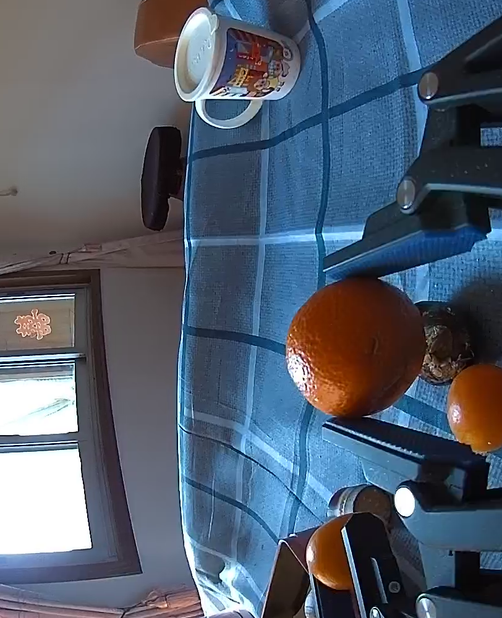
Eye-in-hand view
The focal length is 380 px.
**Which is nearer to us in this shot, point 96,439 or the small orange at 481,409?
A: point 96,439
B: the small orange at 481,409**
B

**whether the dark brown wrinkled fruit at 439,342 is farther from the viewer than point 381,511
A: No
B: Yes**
A

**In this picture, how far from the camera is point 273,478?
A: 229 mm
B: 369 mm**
B

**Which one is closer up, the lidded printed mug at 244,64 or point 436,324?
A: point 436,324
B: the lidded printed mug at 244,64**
A

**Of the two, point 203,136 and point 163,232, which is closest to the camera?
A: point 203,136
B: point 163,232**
A

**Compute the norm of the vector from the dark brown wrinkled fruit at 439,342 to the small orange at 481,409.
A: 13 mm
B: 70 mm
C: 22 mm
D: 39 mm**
D

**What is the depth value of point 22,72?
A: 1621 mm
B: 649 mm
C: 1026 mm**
A

